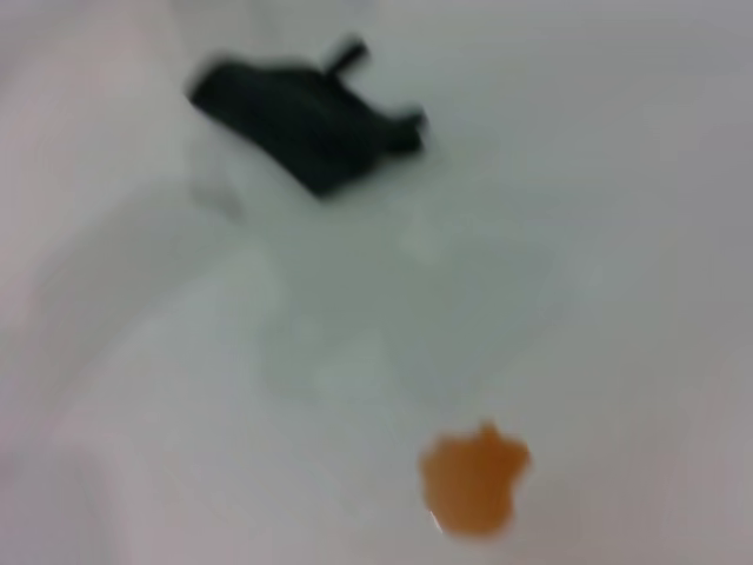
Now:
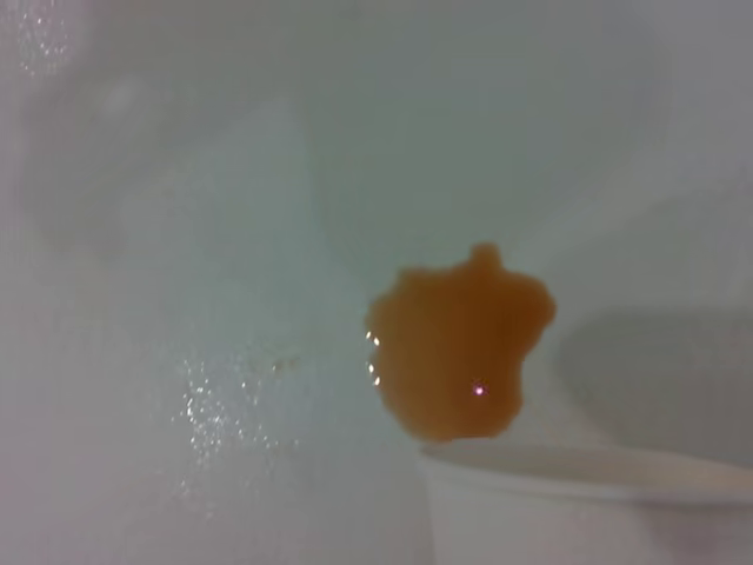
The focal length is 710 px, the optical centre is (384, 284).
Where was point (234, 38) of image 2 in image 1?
[352, 316]
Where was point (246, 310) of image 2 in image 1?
[353, 469]
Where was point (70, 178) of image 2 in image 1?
[256, 392]
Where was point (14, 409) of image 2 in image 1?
[212, 529]
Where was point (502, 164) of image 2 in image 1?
[508, 382]
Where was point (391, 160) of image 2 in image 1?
[441, 381]
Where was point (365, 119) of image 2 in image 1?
[425, 358]
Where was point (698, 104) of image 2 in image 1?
[624, 349]
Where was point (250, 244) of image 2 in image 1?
[357, 429]
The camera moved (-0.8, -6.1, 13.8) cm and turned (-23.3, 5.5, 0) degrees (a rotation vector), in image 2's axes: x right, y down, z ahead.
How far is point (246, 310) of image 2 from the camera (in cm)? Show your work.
Match in image 1: (353, 469)
Lens distortion: small
Without the rotation = (353, 469) rotated by (23.3, -5.5, 0) degrees = (285, 176)
Shift in y = 176 - 310 = -134 px
Pixels from centre = 176 - 284 = -108 px
Depth = (focal length * move down - pixels from centre * move ahead) / shift = (710 * (-6.1) - (-108) * 13.8) / (-134) = (-4331 - (-1490.4)) / (-134) = -2840.6 / (-134) = 21.2 cm
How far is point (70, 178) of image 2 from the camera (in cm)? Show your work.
Match in image 1: (256, 392)
Lens distortion: small
Without the rotation = (256, 392) rotated by (23.3, -5.5, 0) degrees = (180, 97)
Shift in x = 180 - 70 = 110 px
Pixels from centre = 180 - 384 = -204 px
Depth = (focal length * move right - pixels from centre * move ahead) / shift = (710 * (-0.8) - (-204) * 13.8) / 110 = (-568 - (-2815.2)) / 110 = 2247.2 / 110 = 20.4 cm
